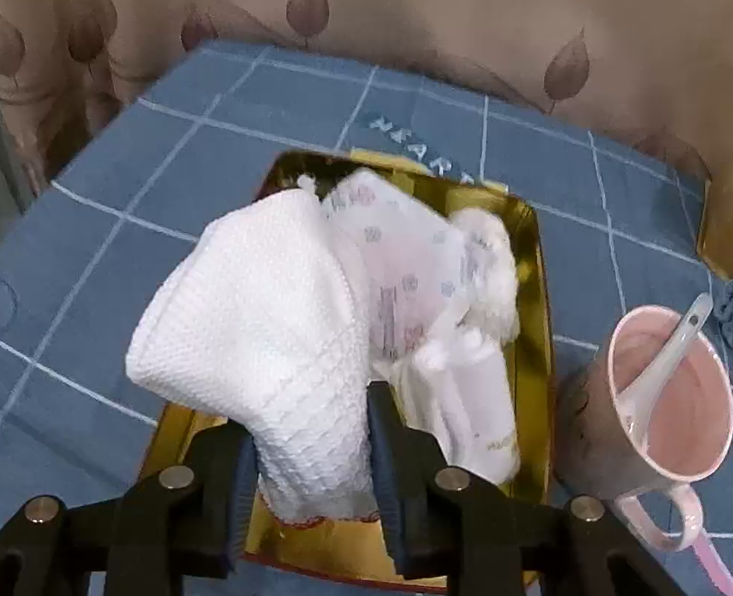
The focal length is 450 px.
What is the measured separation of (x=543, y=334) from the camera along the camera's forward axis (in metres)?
0.230

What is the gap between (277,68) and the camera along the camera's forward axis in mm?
423

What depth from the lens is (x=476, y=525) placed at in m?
0.068

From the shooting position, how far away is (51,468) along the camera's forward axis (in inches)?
7.37

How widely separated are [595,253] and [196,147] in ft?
1.113

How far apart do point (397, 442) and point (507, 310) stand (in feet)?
0.559

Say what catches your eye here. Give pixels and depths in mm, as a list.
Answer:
- white cloth [260,334]: 99 mm
- gold tray [531,292]: 257 mm

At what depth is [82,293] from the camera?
25.0cm

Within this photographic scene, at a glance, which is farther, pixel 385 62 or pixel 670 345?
pixel 385 62

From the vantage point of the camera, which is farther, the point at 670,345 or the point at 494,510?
the point at 670,345

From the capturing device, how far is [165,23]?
43.3cm

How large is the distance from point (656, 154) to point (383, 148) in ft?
1.164

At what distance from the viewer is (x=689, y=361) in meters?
0.211

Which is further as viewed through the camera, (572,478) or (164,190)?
(164,190)

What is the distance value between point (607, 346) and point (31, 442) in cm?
30.5

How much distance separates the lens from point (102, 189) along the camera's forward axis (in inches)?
11.56

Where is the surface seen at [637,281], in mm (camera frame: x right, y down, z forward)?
(225, -10, 325)

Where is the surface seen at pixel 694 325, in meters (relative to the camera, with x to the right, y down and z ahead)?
(0.184, 0.019, 0.203)
